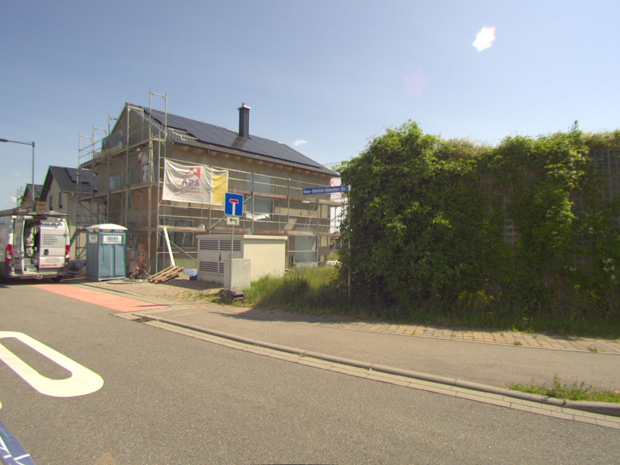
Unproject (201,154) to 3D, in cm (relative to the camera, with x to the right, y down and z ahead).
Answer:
(-524, -364, 1846)

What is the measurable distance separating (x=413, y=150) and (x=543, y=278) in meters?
3.97

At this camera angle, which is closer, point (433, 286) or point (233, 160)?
point (433, 286)

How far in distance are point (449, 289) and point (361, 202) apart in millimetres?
2679

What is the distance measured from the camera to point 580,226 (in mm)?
8297

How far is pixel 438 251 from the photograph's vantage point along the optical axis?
862 centimetres

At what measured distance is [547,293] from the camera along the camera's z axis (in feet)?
27.6

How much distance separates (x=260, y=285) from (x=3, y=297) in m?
7.48

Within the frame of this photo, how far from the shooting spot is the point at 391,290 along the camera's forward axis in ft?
28.6

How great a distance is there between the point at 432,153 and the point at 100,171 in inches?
885

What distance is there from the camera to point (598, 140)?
855cm

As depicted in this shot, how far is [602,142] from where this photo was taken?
8.47 meters

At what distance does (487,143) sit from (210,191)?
12554 millimetres

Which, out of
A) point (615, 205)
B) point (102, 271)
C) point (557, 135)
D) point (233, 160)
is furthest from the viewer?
point (233, 160)

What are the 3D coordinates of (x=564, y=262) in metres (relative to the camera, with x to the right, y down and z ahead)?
(5.27, 0.60, 8.23)

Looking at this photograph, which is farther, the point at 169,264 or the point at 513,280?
the point at 169,264

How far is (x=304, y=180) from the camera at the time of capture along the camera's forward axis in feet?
80.0

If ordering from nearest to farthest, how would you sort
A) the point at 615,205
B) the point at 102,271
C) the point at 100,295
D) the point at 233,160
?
the point at 615,205, the point at 100,295, the point at 102,271, the point at 233,160

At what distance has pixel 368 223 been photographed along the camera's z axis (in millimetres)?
9016

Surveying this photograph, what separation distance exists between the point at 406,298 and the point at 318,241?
15296mm

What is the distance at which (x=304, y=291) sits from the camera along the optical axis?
10183mm

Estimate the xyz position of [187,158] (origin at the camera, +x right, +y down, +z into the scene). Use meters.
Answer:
(-5.91, -3.44, 18.38)
